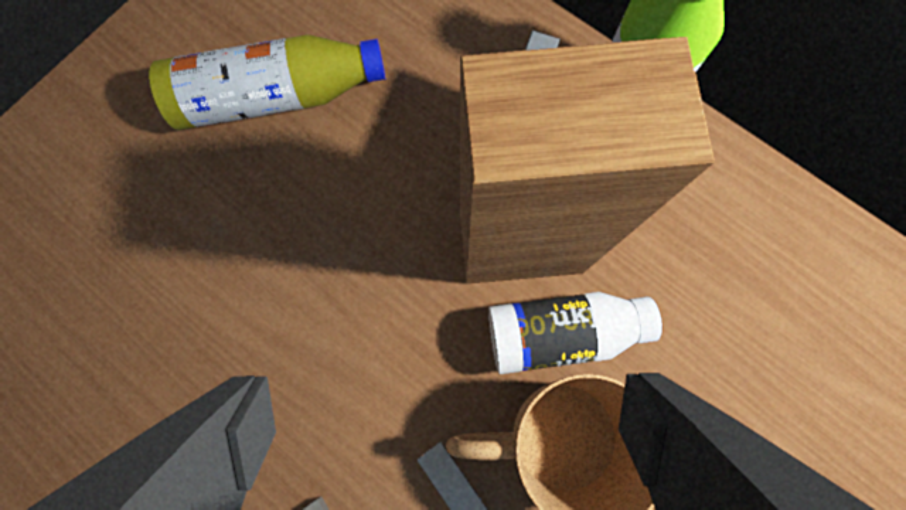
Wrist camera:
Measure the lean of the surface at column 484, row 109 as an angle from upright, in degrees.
90 degrees
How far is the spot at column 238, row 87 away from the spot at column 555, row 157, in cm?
28 cm
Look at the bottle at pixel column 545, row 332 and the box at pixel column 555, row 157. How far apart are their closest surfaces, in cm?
2 cm
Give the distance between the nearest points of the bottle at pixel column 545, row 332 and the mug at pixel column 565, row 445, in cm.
1 cm
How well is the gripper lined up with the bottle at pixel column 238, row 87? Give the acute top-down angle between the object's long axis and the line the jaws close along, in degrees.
10 degrees
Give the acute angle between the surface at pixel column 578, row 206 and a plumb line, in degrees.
0 degrees
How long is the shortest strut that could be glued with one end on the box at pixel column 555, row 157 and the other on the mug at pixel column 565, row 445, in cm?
7 cm
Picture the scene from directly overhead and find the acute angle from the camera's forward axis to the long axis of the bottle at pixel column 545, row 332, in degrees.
86 degrees
